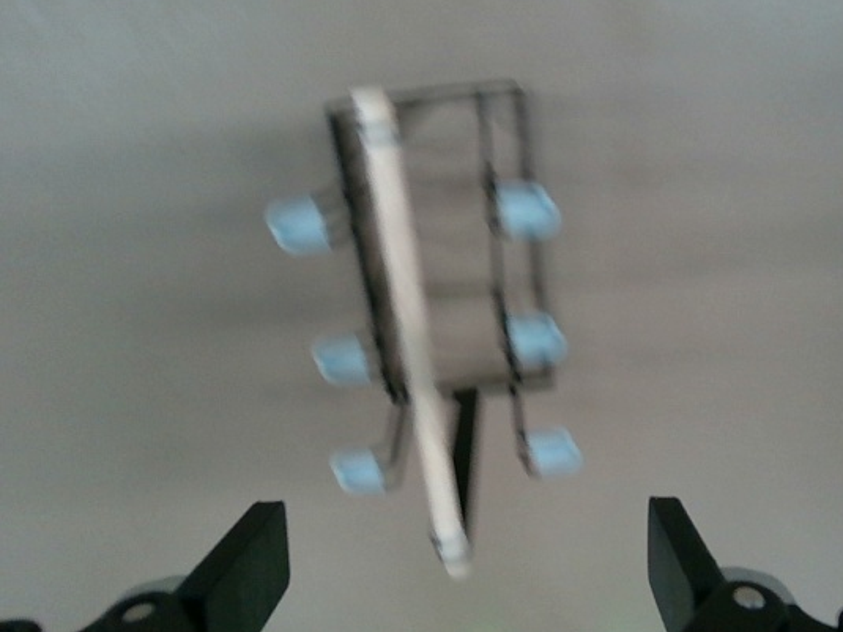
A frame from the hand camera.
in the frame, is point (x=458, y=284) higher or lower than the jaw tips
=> higher
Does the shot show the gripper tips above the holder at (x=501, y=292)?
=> no
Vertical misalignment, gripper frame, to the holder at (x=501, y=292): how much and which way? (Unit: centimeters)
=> 2.7 centimeters up
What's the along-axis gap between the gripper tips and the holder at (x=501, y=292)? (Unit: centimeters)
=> roughly 29.5 centimeters
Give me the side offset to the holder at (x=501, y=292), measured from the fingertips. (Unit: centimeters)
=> 0.4 centimeters to the right
